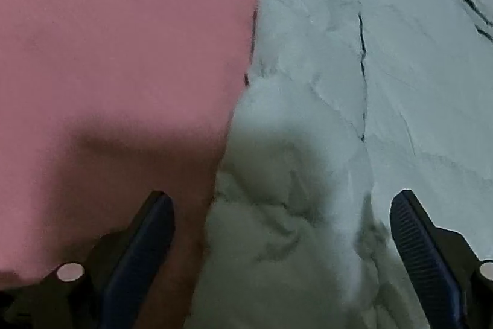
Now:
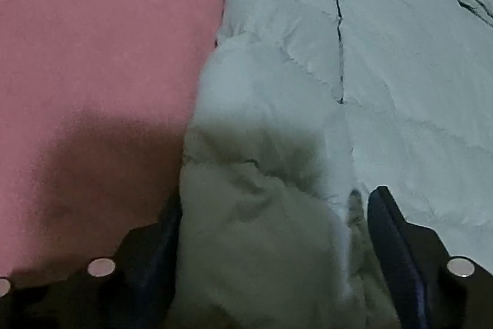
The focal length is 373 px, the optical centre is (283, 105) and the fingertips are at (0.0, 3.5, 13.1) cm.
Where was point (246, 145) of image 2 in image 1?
[275, 186]
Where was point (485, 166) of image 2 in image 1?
out of view
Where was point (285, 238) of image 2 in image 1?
[308, 276]
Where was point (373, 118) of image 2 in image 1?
[392, 154]
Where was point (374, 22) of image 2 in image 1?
[396, 55]
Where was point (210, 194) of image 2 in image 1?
[239, 232]
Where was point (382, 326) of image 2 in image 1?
out of view
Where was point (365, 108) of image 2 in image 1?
[386, 144]
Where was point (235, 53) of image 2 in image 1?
[266, 93]
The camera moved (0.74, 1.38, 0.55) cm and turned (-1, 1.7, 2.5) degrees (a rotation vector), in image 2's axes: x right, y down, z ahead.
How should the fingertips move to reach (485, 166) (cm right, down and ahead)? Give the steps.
In image 1: out of view, so can't triangulate
Depth ≈ 24.2 cm
Right of the camera ≈ 14.8 cm
Down from the camera ≈ 4.5 cm
Offset = (right, down, depth) - fingertips = (14.8, 4.5, 24.2) - (0.0, 3.5, 13.1) = (14.8, 1.0, 11.1) cm
Would closing now pinch that exact spot? no
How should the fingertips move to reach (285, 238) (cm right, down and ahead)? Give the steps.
In image 1: (308, 276)
Lens distortion: too large to triangulate
Depth ≈ 11.2 cm
Right of the camera ≈ 0.0 cm
Down from the camera ≈ 4.2 cm
Offset = (right, down, depth) - fingertips = (0.0, 4.2, 11.2) - (0.0, 3.5, 13.1) = (0.0, 0.7, -1.9) cm
Would closing now pinch that exact spot? yes
